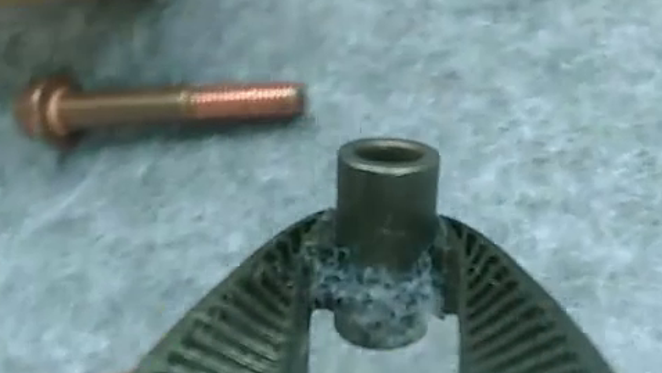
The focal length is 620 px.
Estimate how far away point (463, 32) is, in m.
0.16
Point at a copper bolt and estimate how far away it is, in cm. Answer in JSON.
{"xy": [172, 106], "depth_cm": 16.2}
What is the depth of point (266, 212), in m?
0.16
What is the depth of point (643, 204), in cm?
14.7
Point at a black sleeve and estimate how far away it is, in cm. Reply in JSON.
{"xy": [385, 194], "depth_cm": 10.2}
